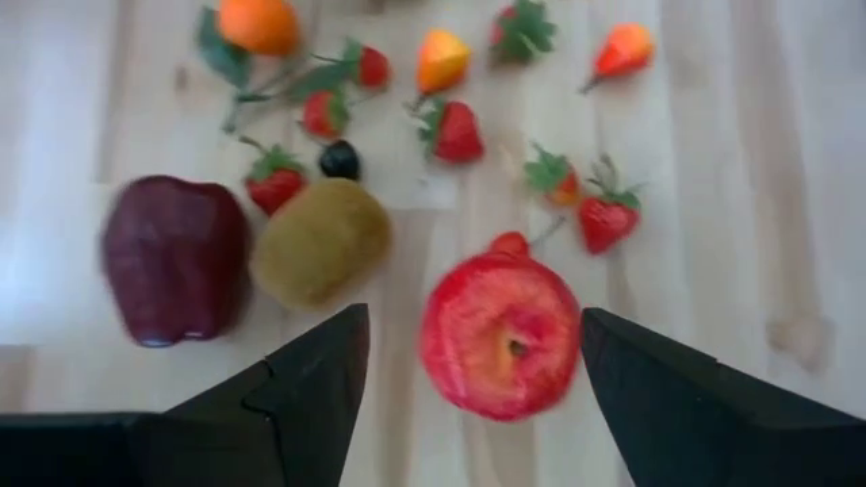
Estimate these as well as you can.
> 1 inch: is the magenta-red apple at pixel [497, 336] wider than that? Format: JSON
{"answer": true}
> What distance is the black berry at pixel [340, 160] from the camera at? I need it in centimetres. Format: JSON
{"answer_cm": 24.3}
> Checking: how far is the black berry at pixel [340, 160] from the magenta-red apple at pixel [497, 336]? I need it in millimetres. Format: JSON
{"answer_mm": 131}
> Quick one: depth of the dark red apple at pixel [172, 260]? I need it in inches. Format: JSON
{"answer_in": 7.7}
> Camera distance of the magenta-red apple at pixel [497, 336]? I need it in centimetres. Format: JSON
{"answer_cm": 18.3}
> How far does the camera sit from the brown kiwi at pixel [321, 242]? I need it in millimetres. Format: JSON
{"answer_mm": 204}
